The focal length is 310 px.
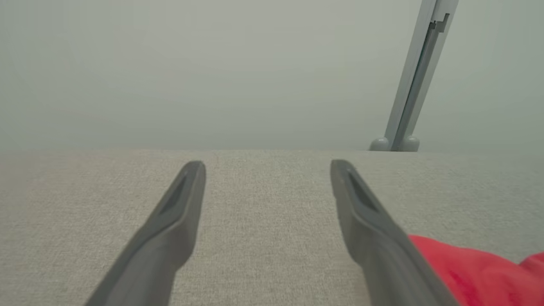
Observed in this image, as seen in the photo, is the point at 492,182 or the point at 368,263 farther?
the point at 492,182

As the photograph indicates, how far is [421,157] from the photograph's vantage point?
0.391 m

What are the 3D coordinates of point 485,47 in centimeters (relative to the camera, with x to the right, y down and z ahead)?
(43.2, -21.2, 61.8)

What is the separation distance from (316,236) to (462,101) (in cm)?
60.4

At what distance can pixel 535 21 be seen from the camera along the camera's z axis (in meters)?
0.597

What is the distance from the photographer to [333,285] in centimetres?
20.8

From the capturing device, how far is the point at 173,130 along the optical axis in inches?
24.93

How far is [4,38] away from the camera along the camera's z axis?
510 mm

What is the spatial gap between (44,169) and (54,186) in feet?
0.145

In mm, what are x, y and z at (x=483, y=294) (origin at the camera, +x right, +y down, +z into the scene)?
(122, 81, 178)

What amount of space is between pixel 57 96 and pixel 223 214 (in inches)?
19.43

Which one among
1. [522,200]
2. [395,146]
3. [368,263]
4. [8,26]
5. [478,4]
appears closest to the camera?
[368,263]

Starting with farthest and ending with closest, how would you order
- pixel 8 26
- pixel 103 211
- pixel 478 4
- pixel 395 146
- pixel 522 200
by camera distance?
pixel 395 146, pixel 478 4, pixel 8 26, pixel 522 200, pixel 103 211

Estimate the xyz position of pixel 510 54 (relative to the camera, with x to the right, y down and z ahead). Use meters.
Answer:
(0.494, -0.203, 0.630)

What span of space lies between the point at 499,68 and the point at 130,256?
0.793 meters

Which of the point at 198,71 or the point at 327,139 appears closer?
the point at 198,71

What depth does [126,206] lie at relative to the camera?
0.269m

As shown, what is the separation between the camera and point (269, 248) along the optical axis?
0.762 ft

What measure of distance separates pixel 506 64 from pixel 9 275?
837 mm

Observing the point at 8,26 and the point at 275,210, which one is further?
the point at 8,26

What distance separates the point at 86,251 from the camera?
22.3cm

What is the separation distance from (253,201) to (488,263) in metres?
0.179

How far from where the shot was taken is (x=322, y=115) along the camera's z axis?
0.654 meters
